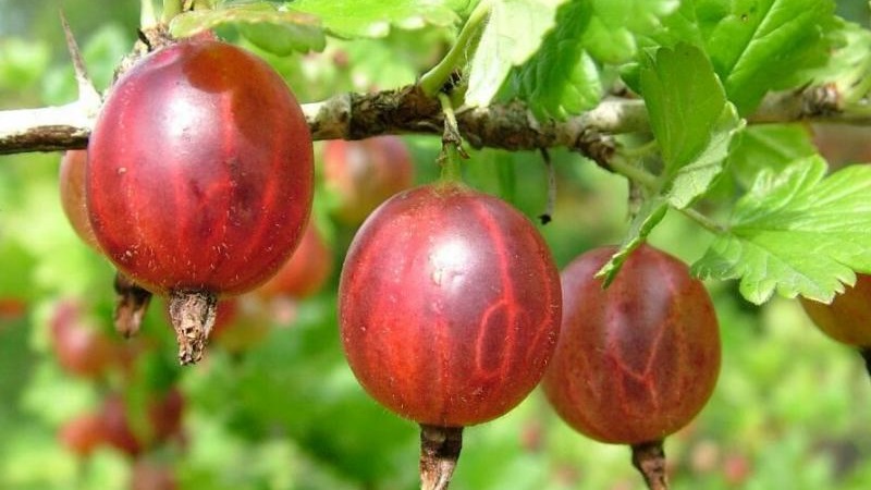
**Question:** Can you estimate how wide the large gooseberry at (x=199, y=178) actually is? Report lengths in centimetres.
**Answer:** Just about 1.8 cm.

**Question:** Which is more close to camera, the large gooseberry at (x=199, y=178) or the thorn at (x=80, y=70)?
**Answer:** The large gooseberry is in front.

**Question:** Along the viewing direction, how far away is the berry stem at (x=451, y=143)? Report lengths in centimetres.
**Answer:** 14.5 cm.

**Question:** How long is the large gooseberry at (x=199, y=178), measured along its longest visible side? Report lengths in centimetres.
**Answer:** Maybe 2.6 cm.

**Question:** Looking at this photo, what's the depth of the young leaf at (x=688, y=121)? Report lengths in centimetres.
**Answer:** About 14.3 cm from the camera.

